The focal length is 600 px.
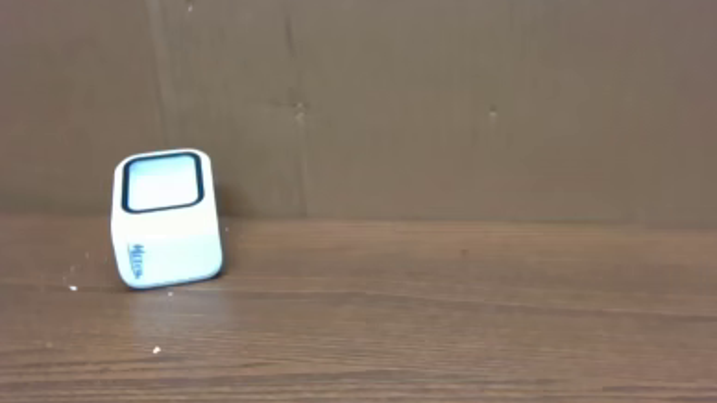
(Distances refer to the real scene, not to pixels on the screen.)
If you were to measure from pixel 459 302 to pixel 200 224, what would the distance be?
9.00 inches

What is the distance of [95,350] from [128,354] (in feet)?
0.094

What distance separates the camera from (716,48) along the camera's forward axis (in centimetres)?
52.7

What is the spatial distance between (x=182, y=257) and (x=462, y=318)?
0.244 m

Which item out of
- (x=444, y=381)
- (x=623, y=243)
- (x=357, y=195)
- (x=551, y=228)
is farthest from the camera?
(x=357, y=195)

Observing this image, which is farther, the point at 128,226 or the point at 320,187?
the point at 320,187

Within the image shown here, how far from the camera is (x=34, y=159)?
695 millimetres

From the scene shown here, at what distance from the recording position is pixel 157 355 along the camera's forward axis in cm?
43.0

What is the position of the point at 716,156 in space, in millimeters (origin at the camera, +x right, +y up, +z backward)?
(335, 42, -560)

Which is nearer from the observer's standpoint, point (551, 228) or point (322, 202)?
point (551, 228)

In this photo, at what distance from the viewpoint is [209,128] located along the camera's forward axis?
641 millimetres

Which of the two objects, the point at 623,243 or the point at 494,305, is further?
the point at 623,243

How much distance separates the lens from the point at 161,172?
1.843 ft

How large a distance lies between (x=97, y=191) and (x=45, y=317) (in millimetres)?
238

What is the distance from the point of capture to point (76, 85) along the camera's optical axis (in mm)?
650

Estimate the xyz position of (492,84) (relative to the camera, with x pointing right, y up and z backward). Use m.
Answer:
(0.127, 0.110, -0.573)

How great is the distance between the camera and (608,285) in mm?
491

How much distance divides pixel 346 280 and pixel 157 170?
0.676 feet

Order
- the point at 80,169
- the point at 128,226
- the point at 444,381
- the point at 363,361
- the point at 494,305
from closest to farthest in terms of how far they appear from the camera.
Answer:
the point at 444,381 → the point at 363,361 → the point at 494,305 → the point at 128,226 → the point at 80,169

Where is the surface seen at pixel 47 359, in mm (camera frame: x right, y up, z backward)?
(-228, -116, -432)

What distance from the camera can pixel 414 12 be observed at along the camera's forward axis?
56.2 cm

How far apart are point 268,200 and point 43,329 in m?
0.264

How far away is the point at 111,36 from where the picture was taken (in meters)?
0.622
